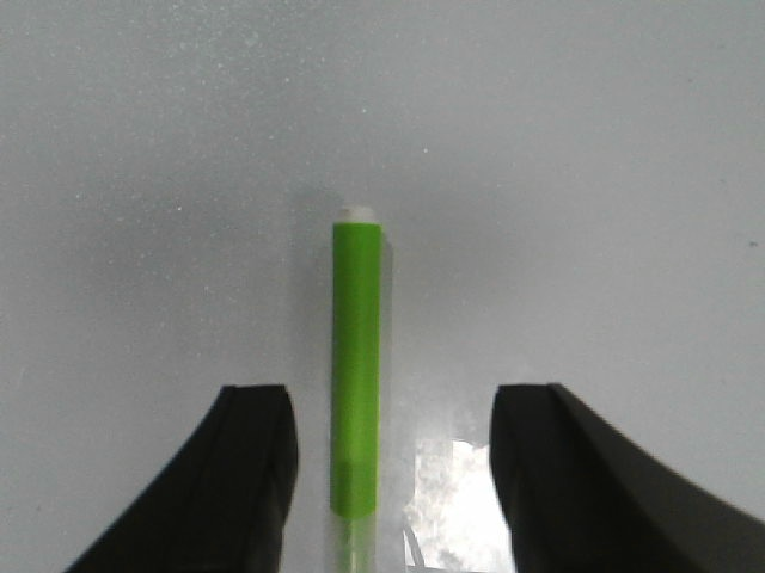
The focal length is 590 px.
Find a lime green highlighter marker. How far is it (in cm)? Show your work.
Position in the image: (355, 382)
Opposite edges: (332, 390), (379, 391)
Apparent size = sqrt((379 - 332)**2 + (391 - 390)**2) = 47 px
Real size ~ 1.5 cm
Depth = focal length * real size / apparent size = 590 * 1.5 / 47 = 18.8 cm
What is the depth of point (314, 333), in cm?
20.2
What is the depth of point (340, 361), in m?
0.188
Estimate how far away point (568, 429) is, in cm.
9.5
